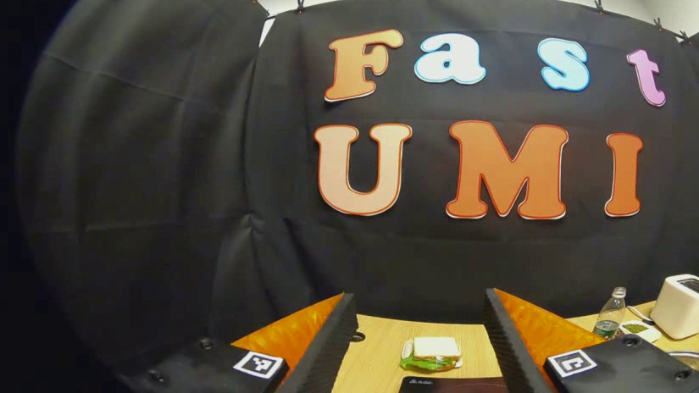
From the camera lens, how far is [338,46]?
2.733ft

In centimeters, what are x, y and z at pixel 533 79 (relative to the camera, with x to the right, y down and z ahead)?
(54.5, -40.8, 61.2)

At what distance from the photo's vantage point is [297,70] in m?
0.898

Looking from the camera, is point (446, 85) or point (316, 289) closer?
point (446, 85)

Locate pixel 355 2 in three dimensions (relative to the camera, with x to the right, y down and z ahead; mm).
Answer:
(-34, -866, 822)

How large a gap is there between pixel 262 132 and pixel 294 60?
33.4 centimetres

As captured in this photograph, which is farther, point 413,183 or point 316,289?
point 316,289

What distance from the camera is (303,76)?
2.937 ft

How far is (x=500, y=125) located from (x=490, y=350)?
0.702m

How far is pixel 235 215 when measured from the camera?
0.820m

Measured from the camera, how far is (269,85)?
0.892m

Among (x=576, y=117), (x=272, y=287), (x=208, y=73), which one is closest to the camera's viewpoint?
(x=576, y=117)

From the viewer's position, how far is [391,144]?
0.771 metres

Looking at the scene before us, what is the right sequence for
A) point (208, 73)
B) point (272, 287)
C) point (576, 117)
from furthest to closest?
1. point (272, 287)
2. point (208, 73)
3. point (576, 117)

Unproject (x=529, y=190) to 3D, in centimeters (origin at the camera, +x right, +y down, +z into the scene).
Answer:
(49.8, -0.9, 63.4)

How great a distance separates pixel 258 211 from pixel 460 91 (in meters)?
0.778

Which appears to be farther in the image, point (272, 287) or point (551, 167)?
point (272, 287)

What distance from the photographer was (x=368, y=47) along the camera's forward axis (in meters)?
0.798

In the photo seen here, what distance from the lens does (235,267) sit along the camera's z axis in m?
0.770

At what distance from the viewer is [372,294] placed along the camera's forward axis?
83.3 cm

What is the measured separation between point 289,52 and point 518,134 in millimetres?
883

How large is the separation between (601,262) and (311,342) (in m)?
0.892

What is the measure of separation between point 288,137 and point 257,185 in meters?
0.209
